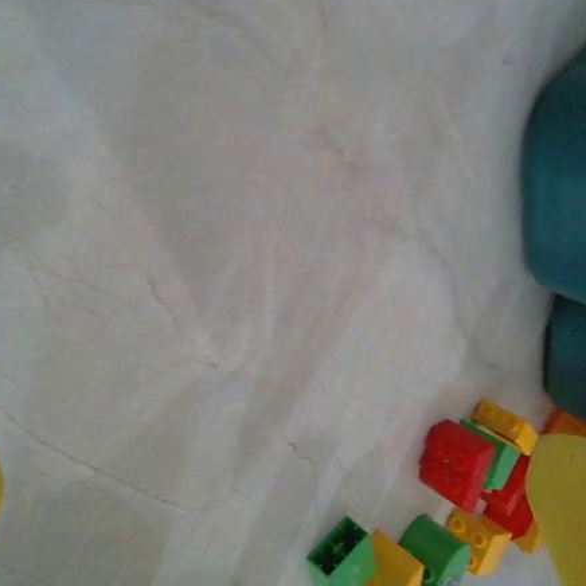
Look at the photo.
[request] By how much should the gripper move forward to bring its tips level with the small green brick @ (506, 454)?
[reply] 17.2 centimeters
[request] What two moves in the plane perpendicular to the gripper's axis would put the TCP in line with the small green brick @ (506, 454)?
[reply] right: 15.3 centimeters, down: 17.6 centimeters
